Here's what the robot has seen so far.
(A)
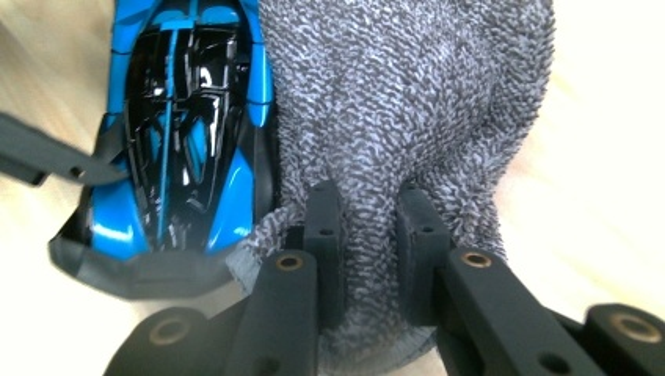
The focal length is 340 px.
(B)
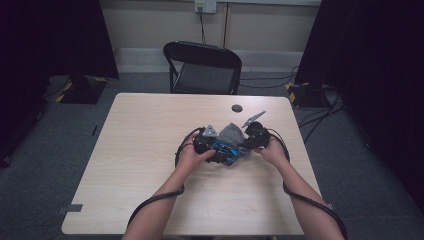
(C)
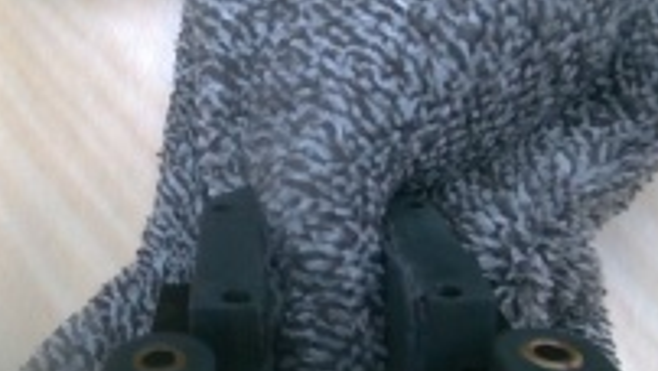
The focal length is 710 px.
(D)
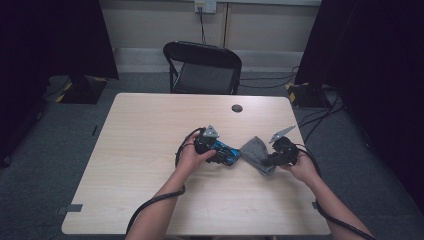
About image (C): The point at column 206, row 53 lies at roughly 8.9 centimetres from the camera.
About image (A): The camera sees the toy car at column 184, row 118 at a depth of 11.1 centimetres.
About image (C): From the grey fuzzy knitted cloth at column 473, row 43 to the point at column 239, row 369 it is 4.5 centimetres.
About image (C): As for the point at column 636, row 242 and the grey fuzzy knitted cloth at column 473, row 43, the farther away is the point at column 636, row 242.
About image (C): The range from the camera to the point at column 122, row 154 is 13.9 centimetres.
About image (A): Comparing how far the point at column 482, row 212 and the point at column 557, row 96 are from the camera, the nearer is the point at column 482, row 212.
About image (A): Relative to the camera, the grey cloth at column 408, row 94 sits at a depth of 8.0 centimetres.
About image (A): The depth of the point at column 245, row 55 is 12.2 centimetres.
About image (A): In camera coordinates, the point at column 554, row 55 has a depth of 14.4 centimetres.
